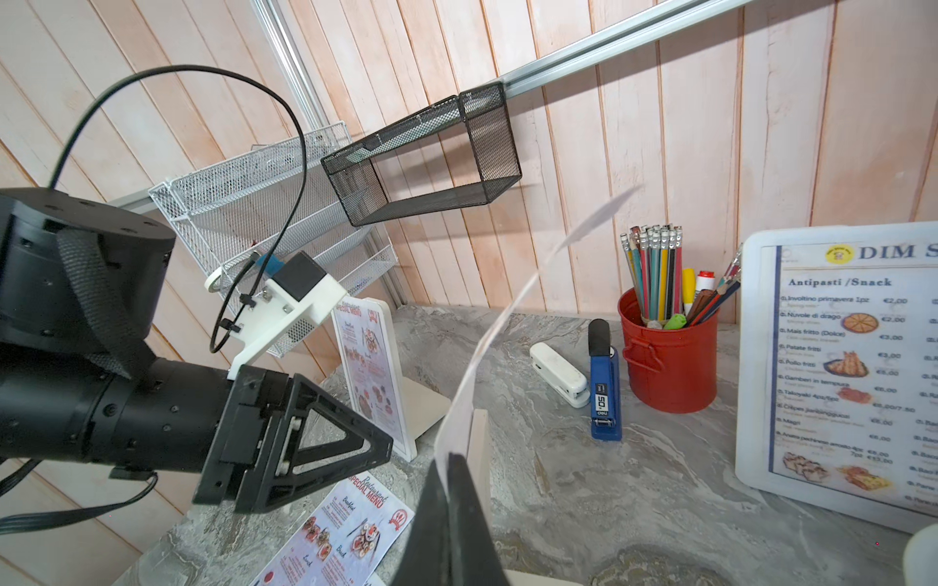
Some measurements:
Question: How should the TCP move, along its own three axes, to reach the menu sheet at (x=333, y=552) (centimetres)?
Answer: left: 14.4, down: 36.1, forward: 16.1

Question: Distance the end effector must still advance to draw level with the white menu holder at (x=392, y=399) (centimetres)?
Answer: 27.9

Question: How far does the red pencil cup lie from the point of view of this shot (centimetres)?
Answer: 35.7

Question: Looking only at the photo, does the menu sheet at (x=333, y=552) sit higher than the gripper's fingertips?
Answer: no

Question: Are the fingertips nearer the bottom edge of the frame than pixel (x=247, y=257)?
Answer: yes

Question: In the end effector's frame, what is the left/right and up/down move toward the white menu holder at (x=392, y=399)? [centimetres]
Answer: left: 8.3, down: 24.2

